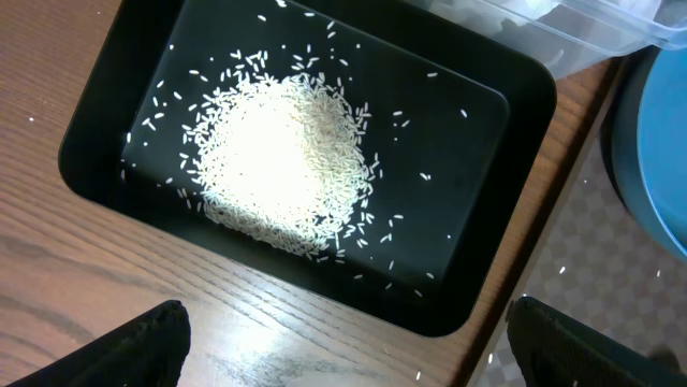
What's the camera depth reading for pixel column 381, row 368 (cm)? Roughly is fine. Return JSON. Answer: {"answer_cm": 26}
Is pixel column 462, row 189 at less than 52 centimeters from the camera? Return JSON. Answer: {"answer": true}
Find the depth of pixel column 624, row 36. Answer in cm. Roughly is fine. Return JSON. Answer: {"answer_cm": 17}
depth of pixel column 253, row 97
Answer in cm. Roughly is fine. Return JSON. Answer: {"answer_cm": 25}
